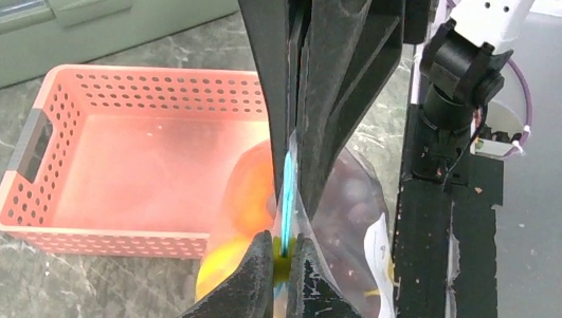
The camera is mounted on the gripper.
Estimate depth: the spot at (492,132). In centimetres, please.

~58.2 cm

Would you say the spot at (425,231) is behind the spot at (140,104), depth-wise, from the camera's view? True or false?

false

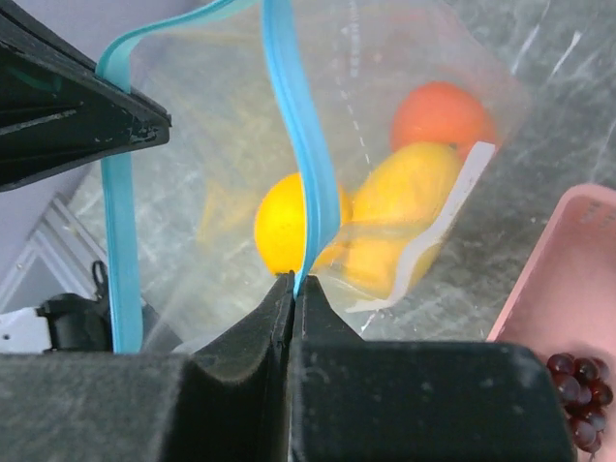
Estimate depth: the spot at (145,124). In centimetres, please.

~18.8 cm

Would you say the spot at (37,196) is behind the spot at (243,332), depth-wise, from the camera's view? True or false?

true

